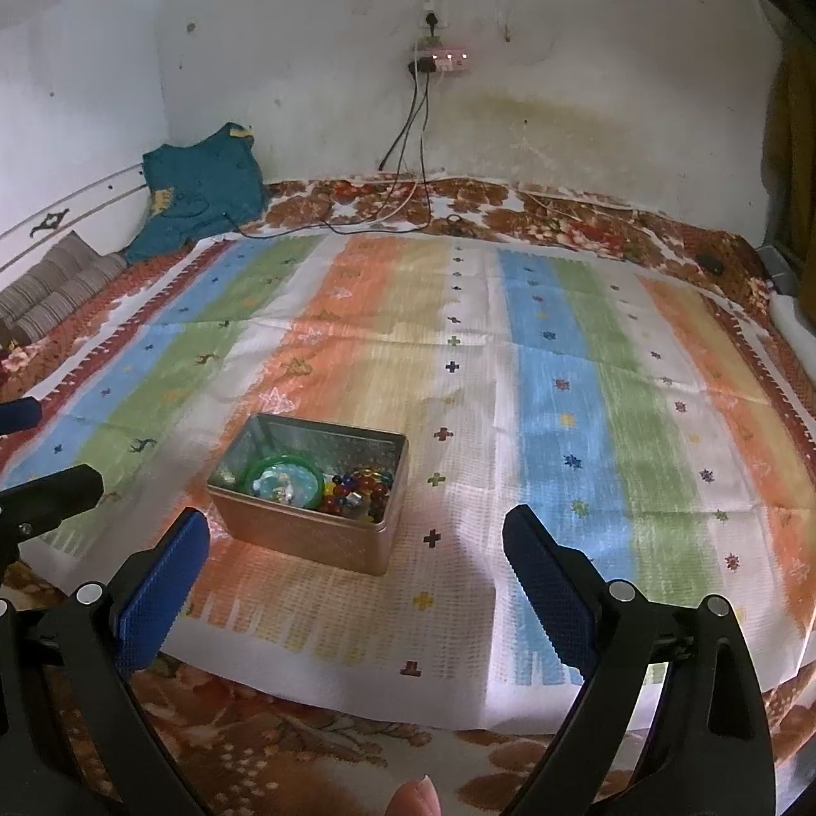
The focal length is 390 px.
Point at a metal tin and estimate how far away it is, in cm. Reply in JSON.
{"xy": [309, 533], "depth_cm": 25.9}
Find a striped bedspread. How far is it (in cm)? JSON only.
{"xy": [588, 389], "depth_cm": 41.1}
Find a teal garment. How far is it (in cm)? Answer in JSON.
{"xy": [214, 177], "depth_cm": 95.7}
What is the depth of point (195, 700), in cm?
17.7
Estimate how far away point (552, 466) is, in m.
0.339
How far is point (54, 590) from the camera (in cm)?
23.8
